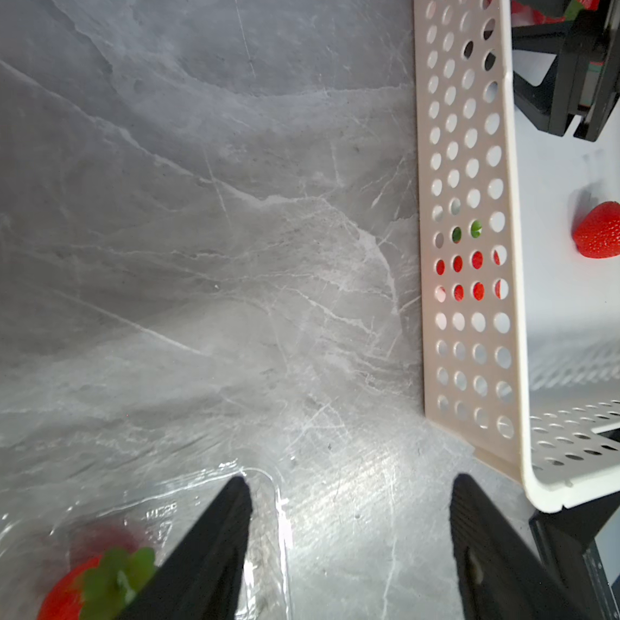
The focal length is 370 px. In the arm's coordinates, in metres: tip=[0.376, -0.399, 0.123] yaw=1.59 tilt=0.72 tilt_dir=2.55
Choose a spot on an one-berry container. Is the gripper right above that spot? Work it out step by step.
One-berry container: pixel (159, 516)
Going straight down, the gripper lands at: (266, 415)
Gap right in the picture ≈ -0.047 m
Gap up in the picture ≈ -0.037 m
Picture right, in the arm's axes = (cos(yaw), sin(yaw)) = (cos(1.59), sin(1.59)) = (-0.019, 1.000)
Picture up, in the arm's axes = (-sin(yaw), cos(yaw)) = (-1.000, -0.019)
Move = gap right · picture right + gap up · picture up = -0.047 · (-0.019, 1.000) + (-0.037) · (-1.000, -0.019) = (0.038, -0.046) m
Target = tip + move = (0.376, -0.399) + (0.038, -0.046) = (0.414, -0.445) m
Length of the move = √(0.038² + (-0.046)²) = 0.060 m
Lined up (within 0.02 m)? 0.060 ≥ 0.02, so no
